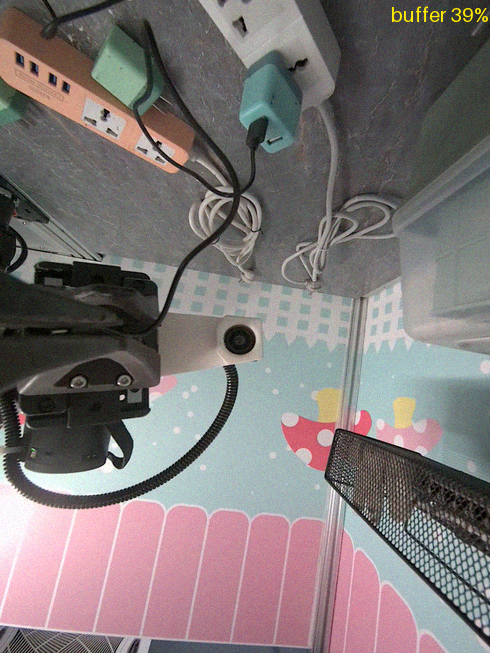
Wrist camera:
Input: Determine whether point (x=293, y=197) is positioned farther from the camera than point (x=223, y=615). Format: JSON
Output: {"estimate": false}
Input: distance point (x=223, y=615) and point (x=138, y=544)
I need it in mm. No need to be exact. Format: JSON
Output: {"estimate_mm": 268}
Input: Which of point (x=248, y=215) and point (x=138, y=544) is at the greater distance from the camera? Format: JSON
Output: {"estimate": "point (x=138, y=544)"}
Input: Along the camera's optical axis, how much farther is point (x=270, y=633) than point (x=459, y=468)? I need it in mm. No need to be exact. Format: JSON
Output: {"estimate_mm": 258}
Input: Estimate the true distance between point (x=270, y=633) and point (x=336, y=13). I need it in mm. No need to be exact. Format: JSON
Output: {"estimate_mm": 1116}
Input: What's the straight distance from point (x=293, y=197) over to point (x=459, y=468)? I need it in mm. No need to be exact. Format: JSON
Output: {"estimate_mm": 485}
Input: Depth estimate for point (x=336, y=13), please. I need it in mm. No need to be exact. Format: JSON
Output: {"estimate_mm": 195}
